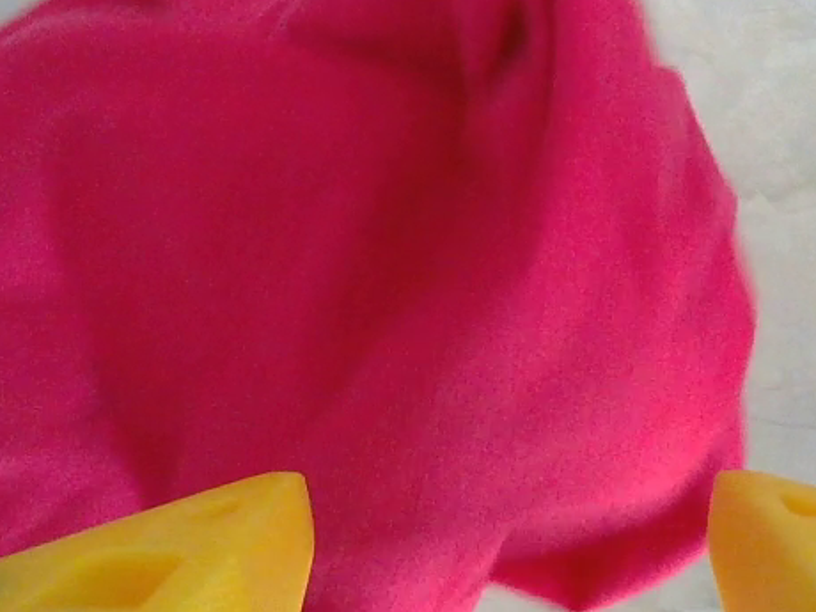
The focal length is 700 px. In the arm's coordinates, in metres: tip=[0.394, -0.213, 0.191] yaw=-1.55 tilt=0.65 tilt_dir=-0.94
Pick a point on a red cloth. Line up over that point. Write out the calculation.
Red cloth: at (227, 190)
Going straight down, the gripper lands at: (245, 309)
Offset right in the picture ≈ -0.013 m
Offset up in the picture ≈ 0.041 m
Picture right, in the arm's axes = (cos(yaw), sin(yaw)) = (cos(-1.55), sin(-1.55)) = (0.021, -1.000)
Picture up, in the arm's axes = (-sin(yaw), cos(yaw)) = (1.000, 0.021)
Move = offset right × picture right + offset up × picture up = -0.013 × (0.021, -1.000) + 0.041 × (1.000, 0.021) = (0.041, 0.014) m
New position = tip + move = (0.394, -0.213) + (0.041, 0.014) = (0.435, -0.199) m
Distance to move = √(0.041² + 0.014²) = 0.043 m
Lined up already (within 0.02 m)? 0.043 ≥ 0.02, so no
